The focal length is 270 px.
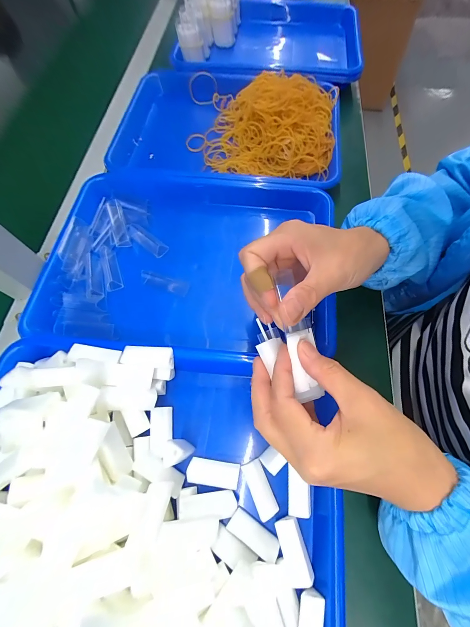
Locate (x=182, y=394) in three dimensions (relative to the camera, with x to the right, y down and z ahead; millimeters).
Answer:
(-52, 85, 277)

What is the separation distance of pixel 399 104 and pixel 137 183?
84.01 inches

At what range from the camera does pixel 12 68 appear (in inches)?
68.80

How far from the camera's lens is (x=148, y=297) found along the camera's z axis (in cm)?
33.0

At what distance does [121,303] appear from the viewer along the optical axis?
1.076 ft

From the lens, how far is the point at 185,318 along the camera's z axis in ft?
1.021

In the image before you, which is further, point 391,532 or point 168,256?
point 168,256

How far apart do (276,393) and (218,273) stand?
198 millimetres

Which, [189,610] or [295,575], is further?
[295,575]

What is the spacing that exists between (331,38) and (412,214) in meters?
0.581

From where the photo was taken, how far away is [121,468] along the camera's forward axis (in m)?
0.225

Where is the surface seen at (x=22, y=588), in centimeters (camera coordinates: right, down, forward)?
(-13.0, 17.2, 17.0)

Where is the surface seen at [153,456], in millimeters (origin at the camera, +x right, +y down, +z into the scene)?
(-72, 130, 242)

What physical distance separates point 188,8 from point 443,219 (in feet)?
1.876

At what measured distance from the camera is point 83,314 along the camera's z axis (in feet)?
1.035

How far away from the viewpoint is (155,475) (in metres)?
0.226

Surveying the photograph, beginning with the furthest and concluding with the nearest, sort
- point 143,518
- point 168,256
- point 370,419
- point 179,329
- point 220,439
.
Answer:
point 168,256 → point 179,329 → point 220,439 → point 143,518 → point 370,419

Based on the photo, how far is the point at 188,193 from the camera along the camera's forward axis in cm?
38.1

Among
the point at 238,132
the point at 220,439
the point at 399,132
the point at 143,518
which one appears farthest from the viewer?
the point at 399,132

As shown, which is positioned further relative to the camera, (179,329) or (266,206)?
(266,206)

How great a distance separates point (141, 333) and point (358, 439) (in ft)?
0.784

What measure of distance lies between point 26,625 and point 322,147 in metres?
0.553

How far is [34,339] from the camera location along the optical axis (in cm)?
29.1
